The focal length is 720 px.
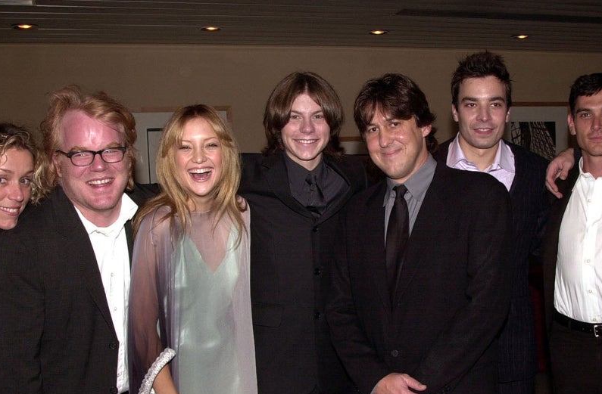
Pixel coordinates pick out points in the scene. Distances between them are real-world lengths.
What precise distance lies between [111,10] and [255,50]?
2.42 metres

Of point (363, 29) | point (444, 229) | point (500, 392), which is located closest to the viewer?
point (444, 229)

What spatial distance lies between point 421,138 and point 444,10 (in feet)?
16.0

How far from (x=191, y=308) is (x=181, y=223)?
0.30 metres

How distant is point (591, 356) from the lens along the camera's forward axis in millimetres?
2819

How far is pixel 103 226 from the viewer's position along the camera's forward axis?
2.63 m

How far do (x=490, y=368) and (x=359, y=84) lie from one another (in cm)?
712

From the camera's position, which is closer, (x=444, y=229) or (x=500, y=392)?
(x=444, y=229)

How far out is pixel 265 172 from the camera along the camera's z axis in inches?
115

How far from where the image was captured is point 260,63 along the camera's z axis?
905 cm

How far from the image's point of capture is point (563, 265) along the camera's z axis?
299 cm

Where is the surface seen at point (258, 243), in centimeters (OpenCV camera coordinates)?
(-16, 18, 278)

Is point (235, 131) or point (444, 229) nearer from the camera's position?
point (444, 229)

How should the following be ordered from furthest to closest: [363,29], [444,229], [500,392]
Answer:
[363,29], [500,392], [444,229]

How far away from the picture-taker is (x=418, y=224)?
2.50m

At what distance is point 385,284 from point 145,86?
22.4 ft

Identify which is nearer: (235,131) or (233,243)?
(233,243)

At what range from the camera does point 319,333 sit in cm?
274

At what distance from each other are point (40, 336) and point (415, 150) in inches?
56.1

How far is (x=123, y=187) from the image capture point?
8.55 feet

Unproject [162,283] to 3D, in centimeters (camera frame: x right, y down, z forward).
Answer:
(-48, 31, 254)

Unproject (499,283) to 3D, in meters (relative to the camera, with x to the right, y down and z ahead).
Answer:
(0.69, 0.30, 2.42)

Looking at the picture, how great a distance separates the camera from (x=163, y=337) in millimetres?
2545
